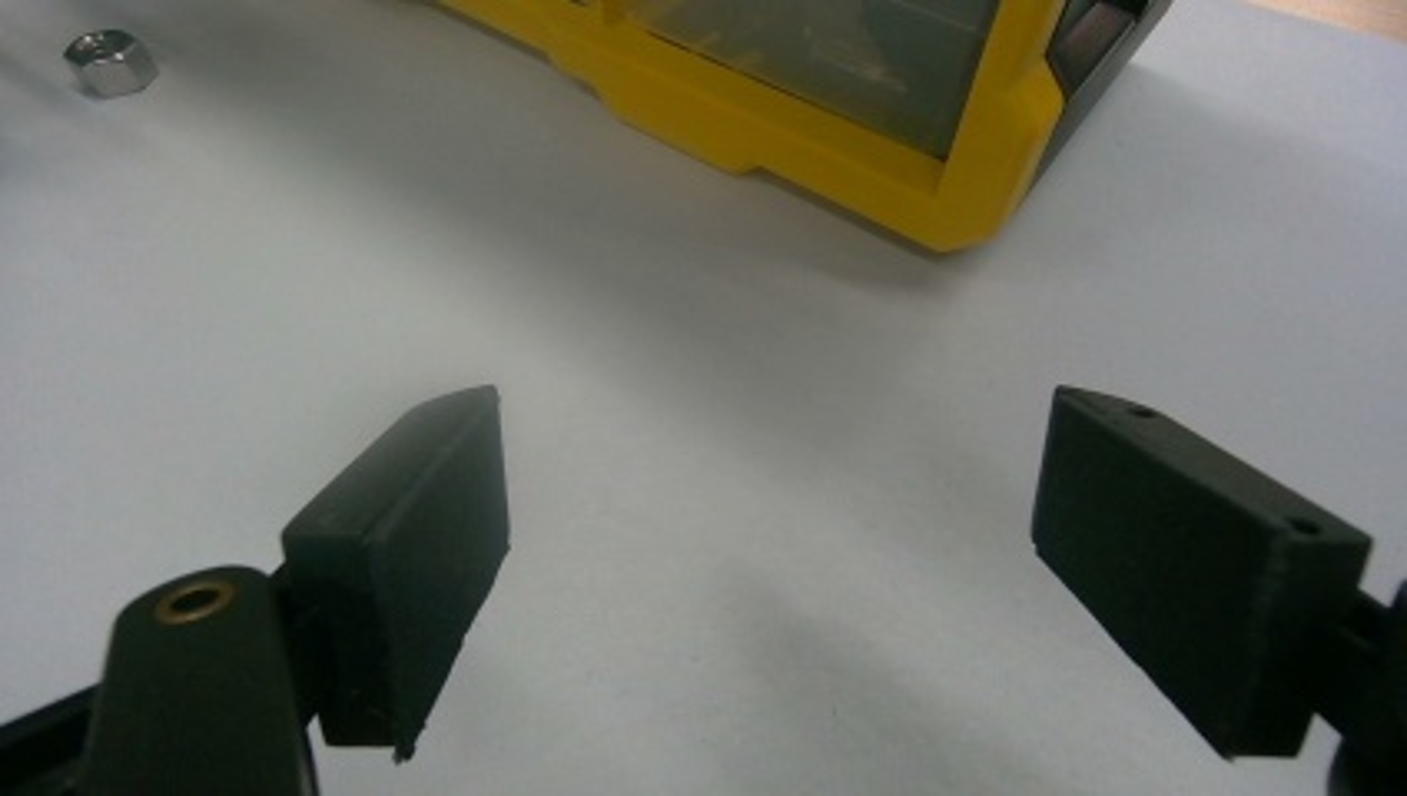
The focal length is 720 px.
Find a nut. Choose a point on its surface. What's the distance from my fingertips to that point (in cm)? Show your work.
Where the fingertips would meet: pixel (759, 439), depth ≈ 11.2 cm
Nut: pixel (107, 61), depth ≈ 23.8 cm
Ahead = object depth - fingertip depth = 23.8 - 11.2 = 12.6 cm
Right of the fingertips ≈ -20.6 cm
Down from the fingertips ≈ -11.8 cm
Straight-line distance = √(ahead² + right² + down²) = √(12.6² + (-20.6)² + (-11.8)²) = 26.9 cm
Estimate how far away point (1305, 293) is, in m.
0.200
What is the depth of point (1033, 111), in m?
0.155
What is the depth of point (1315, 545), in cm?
6.3
